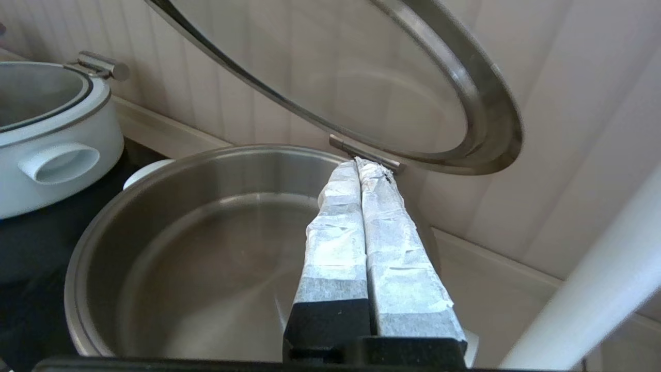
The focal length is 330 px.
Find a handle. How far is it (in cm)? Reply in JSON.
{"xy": [63, 161], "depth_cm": 44.9}
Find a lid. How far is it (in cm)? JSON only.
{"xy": [398, 87], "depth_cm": 40.3}
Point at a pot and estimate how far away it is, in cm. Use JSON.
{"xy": [187, 264], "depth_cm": 38.3}
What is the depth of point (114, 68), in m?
0.584
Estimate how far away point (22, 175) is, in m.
0.425
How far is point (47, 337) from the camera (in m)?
0.334
